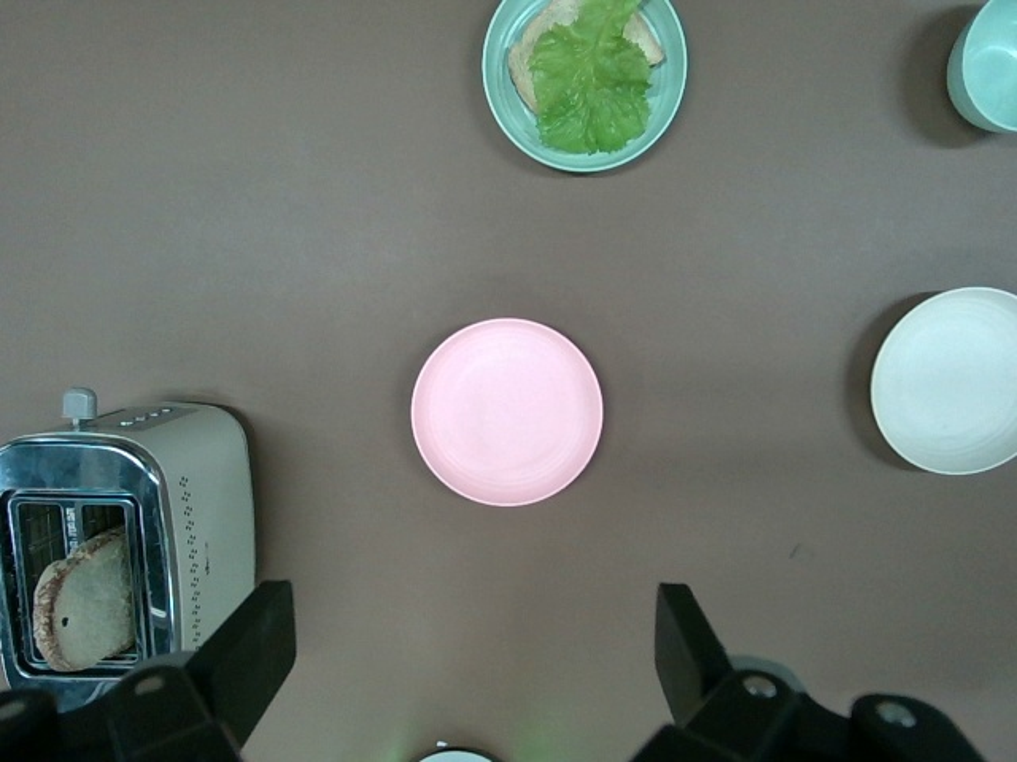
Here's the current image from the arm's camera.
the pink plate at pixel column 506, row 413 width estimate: 7.7 inches
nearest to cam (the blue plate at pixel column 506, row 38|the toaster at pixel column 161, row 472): the toaster
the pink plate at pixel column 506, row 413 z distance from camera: 25.7 inches
